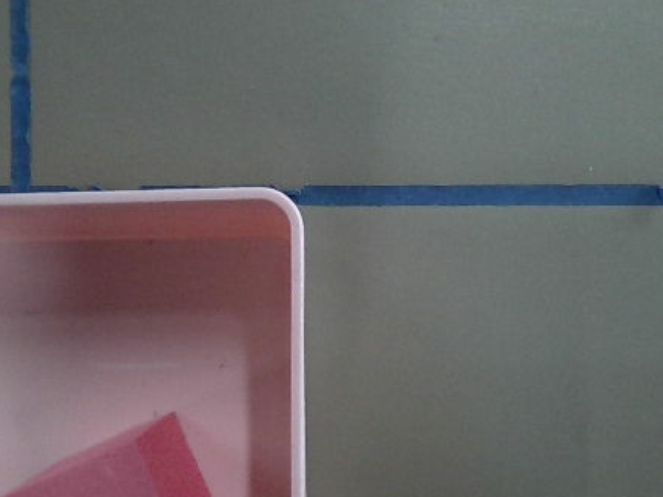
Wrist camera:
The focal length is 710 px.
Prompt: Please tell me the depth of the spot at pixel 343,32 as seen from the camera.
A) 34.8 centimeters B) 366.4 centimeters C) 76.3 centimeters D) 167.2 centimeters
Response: A) 34.8 centimeters

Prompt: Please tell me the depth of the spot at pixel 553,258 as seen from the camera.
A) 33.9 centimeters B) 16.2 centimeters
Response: A) 33.9 centimeters

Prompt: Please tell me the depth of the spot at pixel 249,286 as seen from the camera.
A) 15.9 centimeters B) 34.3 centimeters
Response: B) 34.3 centimeters

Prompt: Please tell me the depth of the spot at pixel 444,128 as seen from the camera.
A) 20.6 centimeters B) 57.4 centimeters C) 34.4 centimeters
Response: C) 34.4 centimeters

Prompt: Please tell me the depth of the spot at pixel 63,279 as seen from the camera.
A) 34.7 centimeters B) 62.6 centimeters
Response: A) 34.7 centimeters

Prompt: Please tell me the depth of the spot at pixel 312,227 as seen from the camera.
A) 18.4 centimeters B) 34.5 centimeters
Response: B) 34.5 centimeters

